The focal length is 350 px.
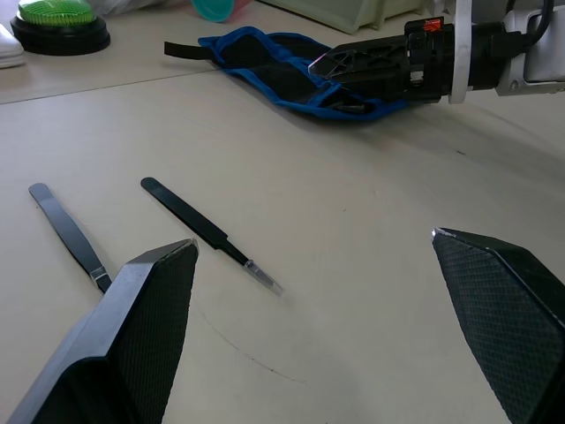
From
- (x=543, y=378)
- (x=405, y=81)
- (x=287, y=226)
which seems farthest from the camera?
(x=405, y=81)

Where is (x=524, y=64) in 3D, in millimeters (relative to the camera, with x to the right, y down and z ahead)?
(172, -104, 244)

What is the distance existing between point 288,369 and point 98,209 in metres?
0.133

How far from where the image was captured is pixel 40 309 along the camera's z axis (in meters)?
0.145

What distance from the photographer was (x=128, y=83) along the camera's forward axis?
11.80 inches

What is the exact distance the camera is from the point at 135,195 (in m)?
0.205

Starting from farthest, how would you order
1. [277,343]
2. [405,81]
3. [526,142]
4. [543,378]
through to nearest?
[526,142] → [405,81] → [277,343] → [543,378]

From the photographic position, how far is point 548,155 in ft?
1.045

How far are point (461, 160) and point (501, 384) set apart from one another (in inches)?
9.94

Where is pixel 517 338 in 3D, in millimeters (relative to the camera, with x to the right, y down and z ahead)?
(45, 24, 66)

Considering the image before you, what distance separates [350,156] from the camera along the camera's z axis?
0.267m

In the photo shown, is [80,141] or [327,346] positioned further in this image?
[80,141]

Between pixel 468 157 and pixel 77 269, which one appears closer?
pixel 77 269

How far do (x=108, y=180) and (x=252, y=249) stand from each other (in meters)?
0.099

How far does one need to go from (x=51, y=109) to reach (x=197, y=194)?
0.463 feet

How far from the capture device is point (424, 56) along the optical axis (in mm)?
256

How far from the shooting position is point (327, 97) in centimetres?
28.7

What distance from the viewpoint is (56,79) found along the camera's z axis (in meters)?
0.288

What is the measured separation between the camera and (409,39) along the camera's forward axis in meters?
0.258

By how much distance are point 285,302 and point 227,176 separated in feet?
0.322

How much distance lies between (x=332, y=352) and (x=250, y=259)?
0.206 feet

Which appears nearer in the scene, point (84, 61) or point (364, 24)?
point (84, 61)

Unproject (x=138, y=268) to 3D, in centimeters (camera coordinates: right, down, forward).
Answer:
(-3.1, 1.2, 7.3)
